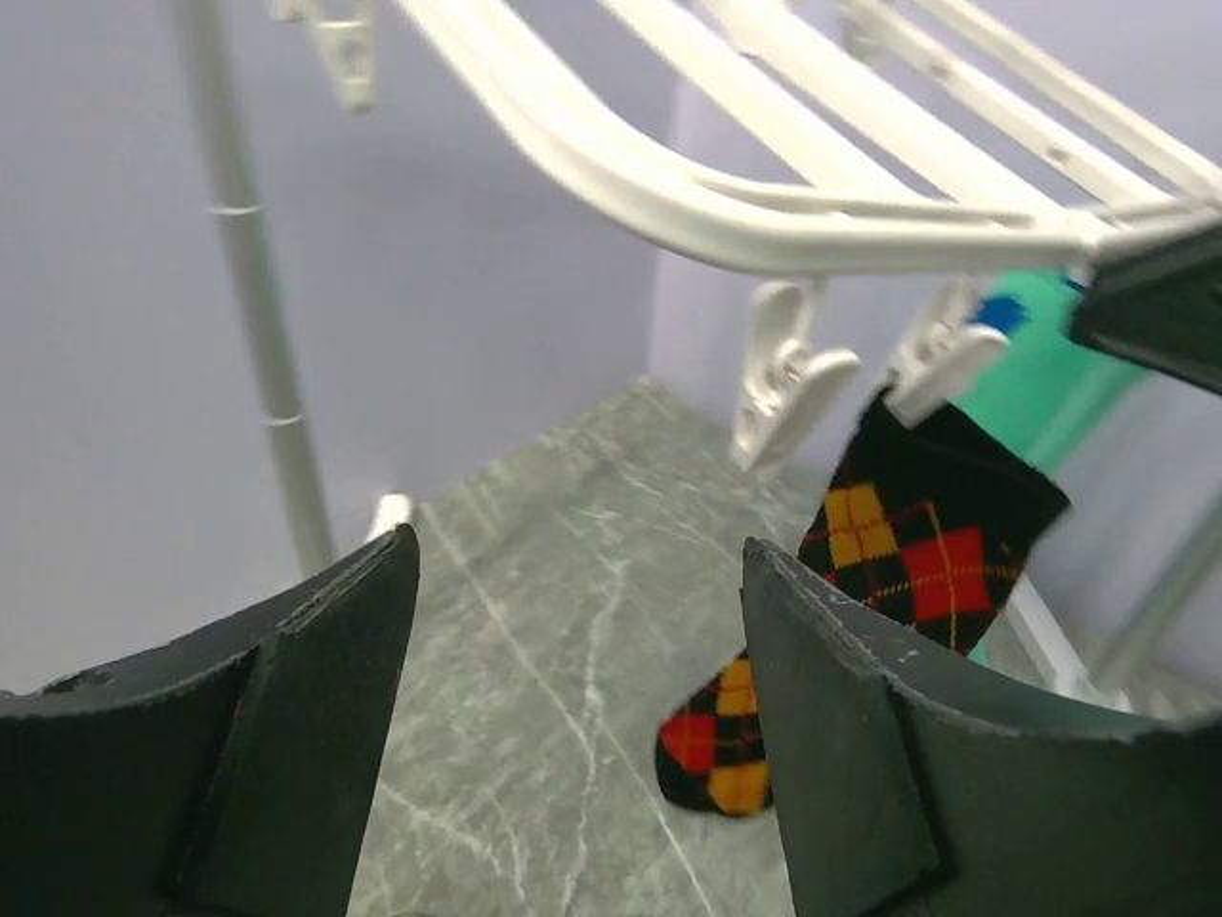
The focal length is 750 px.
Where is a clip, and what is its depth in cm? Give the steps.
Position in the image: (791, 390)
Edge pixels: (741, 368), (847, 384)
Span in the image = √((847 − 741)² + (384 − 368)²) = 107 px
Real span ≈ 2.7 cm
Depth = focal length × real span / span in the image = 750 × 2.7 / 107 = 18.9 cm
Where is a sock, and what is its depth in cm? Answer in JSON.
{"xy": [921, 554], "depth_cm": 25.5}
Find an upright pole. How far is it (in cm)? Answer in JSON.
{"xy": [245, 268], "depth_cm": 36.8}
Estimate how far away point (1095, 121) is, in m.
0.364
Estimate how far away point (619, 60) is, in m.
0.686
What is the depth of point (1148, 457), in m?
0.618
